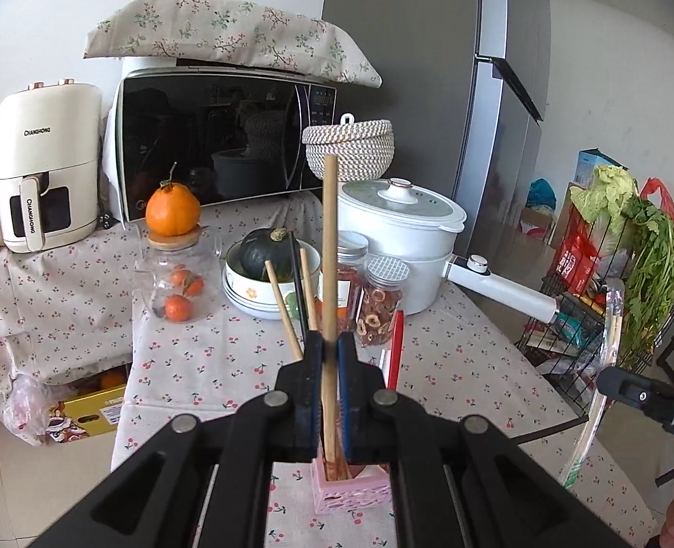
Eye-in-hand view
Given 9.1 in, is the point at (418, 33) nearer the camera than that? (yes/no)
no
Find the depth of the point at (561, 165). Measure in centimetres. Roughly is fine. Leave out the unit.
192
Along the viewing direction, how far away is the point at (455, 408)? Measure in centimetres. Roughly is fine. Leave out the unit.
33
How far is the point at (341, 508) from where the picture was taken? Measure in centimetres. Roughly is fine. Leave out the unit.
21
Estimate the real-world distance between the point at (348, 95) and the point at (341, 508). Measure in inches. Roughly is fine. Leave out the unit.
36
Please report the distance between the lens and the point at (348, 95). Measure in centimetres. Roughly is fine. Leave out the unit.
75
